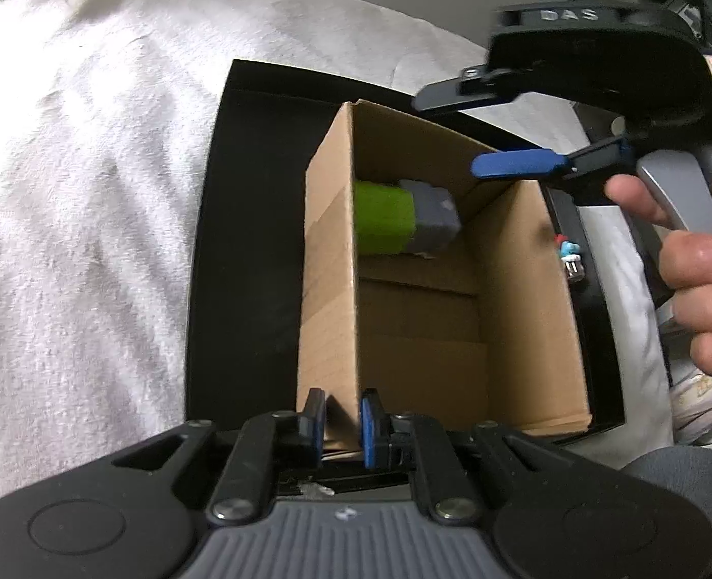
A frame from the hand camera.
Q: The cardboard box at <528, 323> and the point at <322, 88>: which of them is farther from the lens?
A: point at <322, 88>
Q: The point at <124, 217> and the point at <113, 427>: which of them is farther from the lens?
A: point at <124, 217>
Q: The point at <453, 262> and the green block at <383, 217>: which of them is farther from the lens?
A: point at <453, 262>
